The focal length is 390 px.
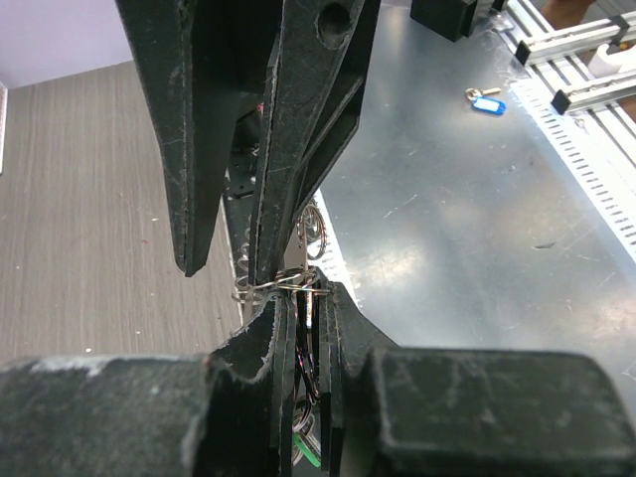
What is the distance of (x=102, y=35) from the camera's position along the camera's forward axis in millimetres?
672

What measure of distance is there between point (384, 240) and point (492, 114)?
269 millimetres

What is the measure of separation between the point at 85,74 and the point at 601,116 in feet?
2.78

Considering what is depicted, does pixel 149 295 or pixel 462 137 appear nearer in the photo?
pixel 149 295

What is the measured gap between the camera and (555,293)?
453 mm

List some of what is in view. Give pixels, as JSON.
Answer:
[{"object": "thin silver wire keyring", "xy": [283, 283]}]

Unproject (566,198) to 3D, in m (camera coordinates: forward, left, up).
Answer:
(0.508, -0.326, 0.056)

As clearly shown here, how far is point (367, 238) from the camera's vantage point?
50.3 centimetres

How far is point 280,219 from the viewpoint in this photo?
116 mm

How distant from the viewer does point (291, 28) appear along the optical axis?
0.311ft

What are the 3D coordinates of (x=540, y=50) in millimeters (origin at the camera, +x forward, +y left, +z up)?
(600, -344, 296)

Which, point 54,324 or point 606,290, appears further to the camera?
point 54,324

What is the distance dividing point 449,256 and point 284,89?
1.387 ft

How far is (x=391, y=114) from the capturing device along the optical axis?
592 millimetres

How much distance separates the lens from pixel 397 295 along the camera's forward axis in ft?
1.53

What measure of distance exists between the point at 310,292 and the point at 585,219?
1.651 ft

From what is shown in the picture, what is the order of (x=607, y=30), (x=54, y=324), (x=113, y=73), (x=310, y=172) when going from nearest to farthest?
(x=310, y=172)
(x=54, y=324)
(x=607, y=30)
(x=113, y=73)

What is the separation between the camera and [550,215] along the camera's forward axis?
0.50 metres
